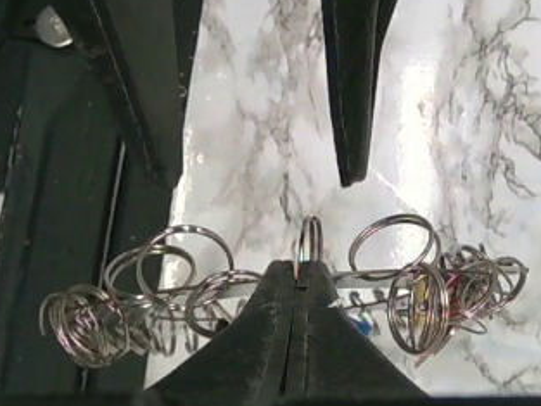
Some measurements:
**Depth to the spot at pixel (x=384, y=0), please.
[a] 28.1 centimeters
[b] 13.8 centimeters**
b

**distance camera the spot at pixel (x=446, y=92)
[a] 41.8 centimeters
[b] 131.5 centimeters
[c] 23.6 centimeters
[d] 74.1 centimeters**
a

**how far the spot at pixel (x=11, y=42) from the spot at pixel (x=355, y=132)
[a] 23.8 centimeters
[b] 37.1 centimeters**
b

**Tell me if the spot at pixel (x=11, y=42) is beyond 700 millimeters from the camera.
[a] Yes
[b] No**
b

